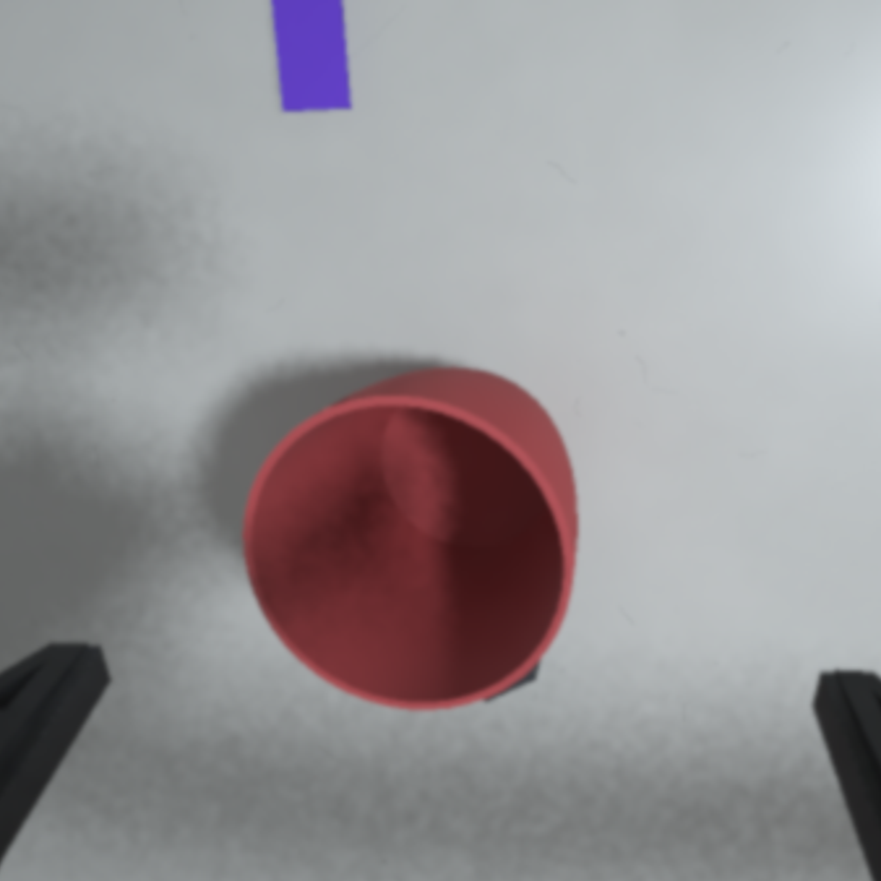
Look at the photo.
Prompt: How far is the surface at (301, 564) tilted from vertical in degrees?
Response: 3 deg

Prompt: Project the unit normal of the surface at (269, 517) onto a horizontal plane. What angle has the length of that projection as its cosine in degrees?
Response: 1 deg

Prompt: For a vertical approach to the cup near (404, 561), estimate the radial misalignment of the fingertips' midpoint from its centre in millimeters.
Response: 54 millimeters

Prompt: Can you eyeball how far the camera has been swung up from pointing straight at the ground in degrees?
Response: 20 deg

